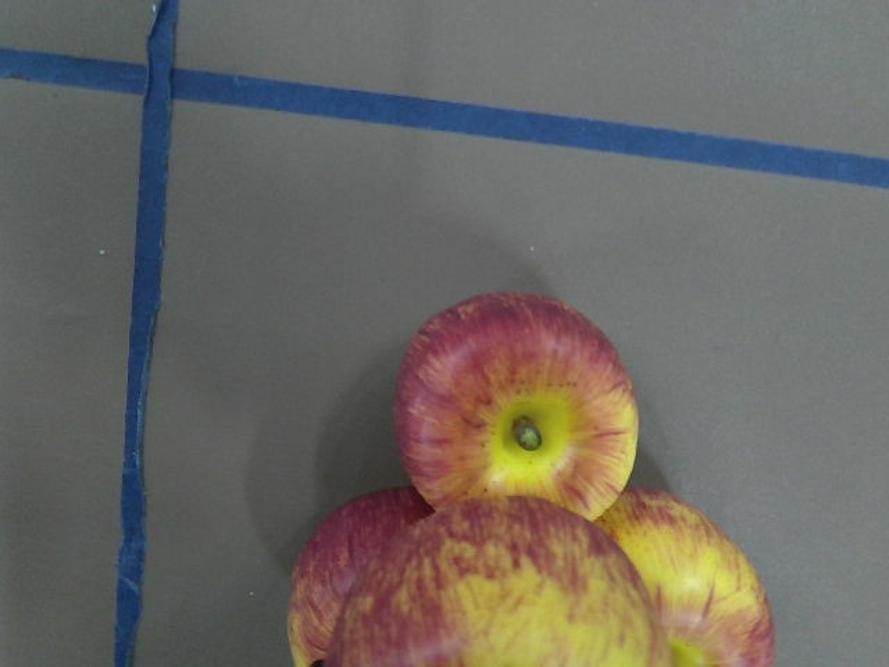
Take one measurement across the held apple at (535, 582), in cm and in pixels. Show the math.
Physical size ≈ 5.9 cm
Opposite edges: (361, 582), (642, 582)
Size in the image = 642 − 361 = 281 px
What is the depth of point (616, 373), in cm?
17.0
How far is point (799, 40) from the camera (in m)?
0.212
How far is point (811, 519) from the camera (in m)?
0.237
